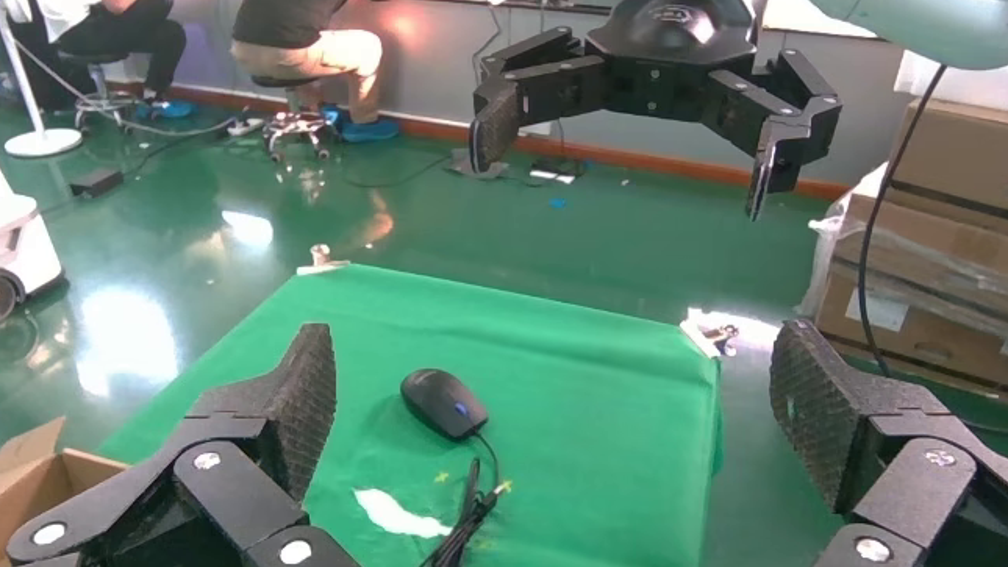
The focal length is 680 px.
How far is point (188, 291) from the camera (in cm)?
225.9
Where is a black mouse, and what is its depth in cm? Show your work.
Position in the image: (444, 403)
Edge pixels: (413, 373), (474, 433)
Span in pixels = sqrt((474 - 413)^2 + (433 - 373)^2) = 86 px
Actual span: about 9.6 cm
Depth = focal length * actual span / span in pixels = 680 * 9.6 / 86 = 75.9 cm
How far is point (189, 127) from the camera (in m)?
3.515
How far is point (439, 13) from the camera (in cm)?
309.2
